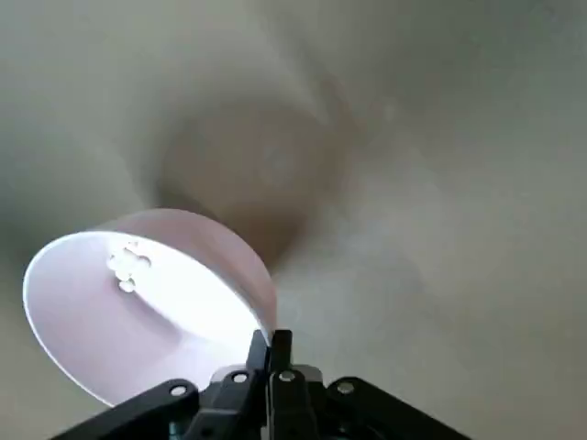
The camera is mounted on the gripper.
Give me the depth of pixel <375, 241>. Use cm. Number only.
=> 19.8
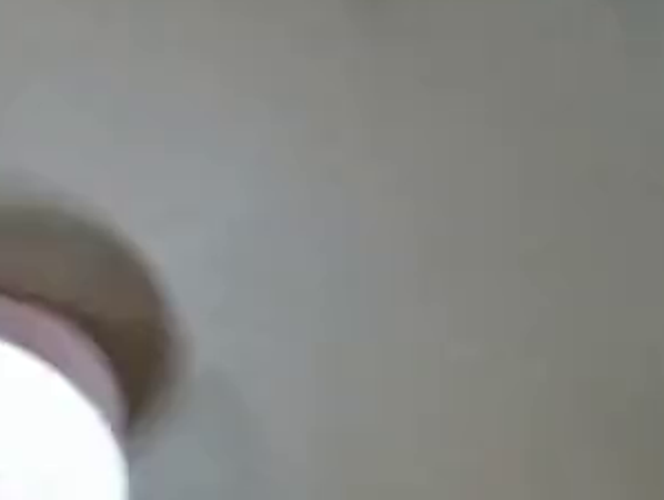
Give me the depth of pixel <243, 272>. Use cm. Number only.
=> 29.2
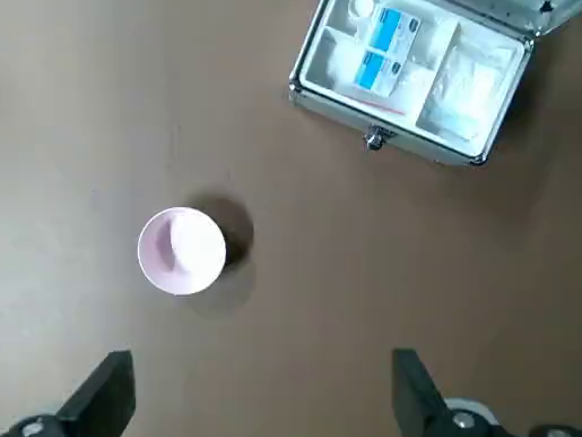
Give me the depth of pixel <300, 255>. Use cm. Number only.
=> 63.9
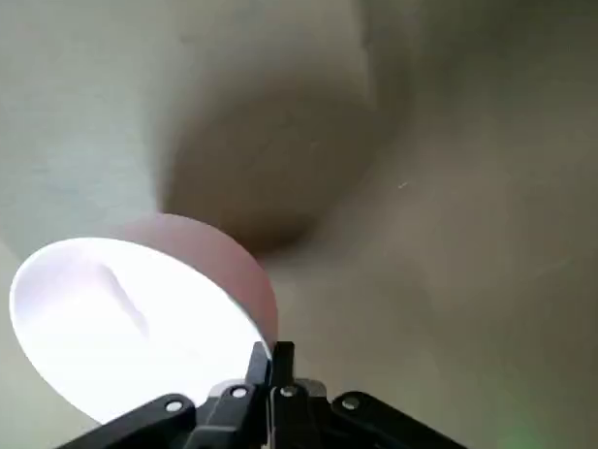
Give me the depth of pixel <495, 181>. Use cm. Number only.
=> 19.9
